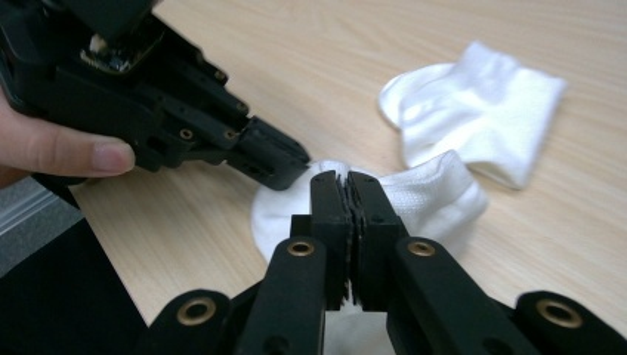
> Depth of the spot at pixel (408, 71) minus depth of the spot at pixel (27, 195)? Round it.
-88 centimeters.
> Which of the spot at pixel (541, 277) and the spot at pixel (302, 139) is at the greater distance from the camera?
The spot at pixel (302, 139).
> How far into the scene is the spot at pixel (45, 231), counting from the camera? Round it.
103 centimeters.
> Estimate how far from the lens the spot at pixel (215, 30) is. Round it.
32 centimeters.
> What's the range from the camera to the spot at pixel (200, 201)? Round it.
20 centimeters.
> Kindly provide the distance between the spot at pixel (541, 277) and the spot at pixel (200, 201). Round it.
18 centimeters.
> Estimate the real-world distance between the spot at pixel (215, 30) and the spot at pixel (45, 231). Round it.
110 centimeters.
